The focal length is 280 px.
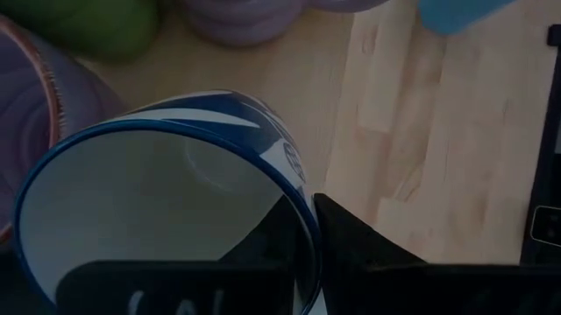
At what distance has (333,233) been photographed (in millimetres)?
76

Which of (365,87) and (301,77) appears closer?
(301,77)

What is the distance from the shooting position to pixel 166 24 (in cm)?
18.4

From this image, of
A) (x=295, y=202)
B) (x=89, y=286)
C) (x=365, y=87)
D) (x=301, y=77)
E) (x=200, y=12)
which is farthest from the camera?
(x=365, y=87)

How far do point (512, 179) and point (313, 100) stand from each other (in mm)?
329

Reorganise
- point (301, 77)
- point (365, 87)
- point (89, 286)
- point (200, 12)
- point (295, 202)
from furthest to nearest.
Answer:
point (365, 87)
point (301, 77)
point (200, 12)
point (295, 202)
point (89, 286)

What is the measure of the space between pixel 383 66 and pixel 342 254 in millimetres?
333

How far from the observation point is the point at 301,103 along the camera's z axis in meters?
0.190

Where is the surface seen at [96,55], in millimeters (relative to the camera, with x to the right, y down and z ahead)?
(-109, -62, 165)

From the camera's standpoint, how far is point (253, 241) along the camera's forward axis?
0.224 ft

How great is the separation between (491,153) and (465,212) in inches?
3.26

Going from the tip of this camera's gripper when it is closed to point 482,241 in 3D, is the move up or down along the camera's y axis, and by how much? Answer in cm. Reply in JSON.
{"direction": "down", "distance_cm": 8.4}

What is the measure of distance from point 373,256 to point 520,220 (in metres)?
0.415

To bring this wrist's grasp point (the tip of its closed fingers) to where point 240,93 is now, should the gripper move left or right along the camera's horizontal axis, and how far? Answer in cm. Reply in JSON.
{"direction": "left", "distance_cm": 3.7}

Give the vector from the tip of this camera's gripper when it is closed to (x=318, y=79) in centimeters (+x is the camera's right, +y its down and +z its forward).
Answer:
(1.4, -7.4, 8.2)

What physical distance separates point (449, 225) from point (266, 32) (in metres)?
0.323

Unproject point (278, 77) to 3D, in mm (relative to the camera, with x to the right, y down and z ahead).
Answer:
(-3, -55, 189)

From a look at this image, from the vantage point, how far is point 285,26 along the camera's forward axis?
17.7 cm

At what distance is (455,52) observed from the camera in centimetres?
36.0

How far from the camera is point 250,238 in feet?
0.230

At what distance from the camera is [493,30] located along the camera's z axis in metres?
0.366

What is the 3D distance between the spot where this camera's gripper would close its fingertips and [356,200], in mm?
246

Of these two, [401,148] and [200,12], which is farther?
[401,148]

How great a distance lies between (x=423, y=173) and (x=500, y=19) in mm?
230

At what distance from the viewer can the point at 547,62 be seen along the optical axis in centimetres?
37.1

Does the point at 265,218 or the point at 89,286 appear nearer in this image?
the point at 89,286

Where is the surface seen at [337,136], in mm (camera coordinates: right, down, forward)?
(67, -28, 341)
